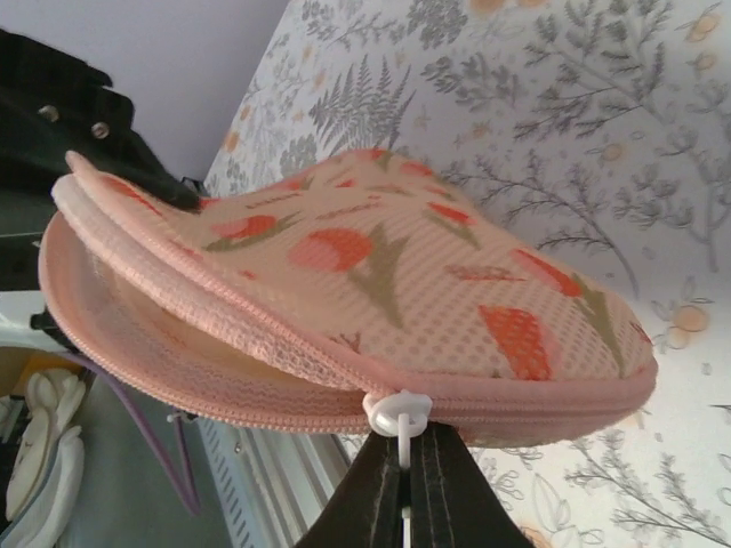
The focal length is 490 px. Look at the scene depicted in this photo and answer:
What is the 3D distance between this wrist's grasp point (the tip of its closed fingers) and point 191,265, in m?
0.06

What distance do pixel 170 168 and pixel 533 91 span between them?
22.39 inches

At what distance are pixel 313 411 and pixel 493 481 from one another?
181 mm

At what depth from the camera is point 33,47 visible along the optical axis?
20.8cm

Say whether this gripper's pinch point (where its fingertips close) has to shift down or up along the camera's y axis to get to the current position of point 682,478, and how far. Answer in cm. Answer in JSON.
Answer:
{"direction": "down", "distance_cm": 4.7}

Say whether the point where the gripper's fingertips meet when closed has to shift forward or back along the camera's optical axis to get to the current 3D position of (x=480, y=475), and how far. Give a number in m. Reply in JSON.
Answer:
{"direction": "back", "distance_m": 0.025}

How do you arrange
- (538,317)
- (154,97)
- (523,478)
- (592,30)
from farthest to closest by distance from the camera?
(154,97), (592,30), (523,478), (538,317)

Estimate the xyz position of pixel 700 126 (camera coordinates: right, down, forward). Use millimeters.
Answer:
(152, -67, 209)

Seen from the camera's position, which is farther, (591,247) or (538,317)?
(591,247)

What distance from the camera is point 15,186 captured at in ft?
0.63

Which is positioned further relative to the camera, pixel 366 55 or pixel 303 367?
pixel 366 55

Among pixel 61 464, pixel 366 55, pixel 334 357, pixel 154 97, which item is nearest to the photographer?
pixel 334 357

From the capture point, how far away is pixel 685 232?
0.20 meters

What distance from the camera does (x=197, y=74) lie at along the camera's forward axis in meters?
0.66

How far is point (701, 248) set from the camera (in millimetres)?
198

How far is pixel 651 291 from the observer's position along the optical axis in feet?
0.69

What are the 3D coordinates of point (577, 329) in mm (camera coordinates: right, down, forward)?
(54, 14, 120)

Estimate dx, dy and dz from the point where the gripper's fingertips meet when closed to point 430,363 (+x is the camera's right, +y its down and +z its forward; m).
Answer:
(0.003, -0.017, 0.002)

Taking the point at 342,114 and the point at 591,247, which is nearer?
the point at 591,247

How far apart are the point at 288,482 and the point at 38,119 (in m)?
0.30

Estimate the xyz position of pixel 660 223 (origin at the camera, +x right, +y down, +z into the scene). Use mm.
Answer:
(135, -23, 213)

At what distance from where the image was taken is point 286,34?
0.59 m

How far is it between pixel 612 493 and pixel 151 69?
0.67 metres

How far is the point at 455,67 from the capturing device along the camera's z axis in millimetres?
348

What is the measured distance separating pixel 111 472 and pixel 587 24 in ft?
2.40

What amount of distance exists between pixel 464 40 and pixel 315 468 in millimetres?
326

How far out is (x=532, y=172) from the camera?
0.900 feet
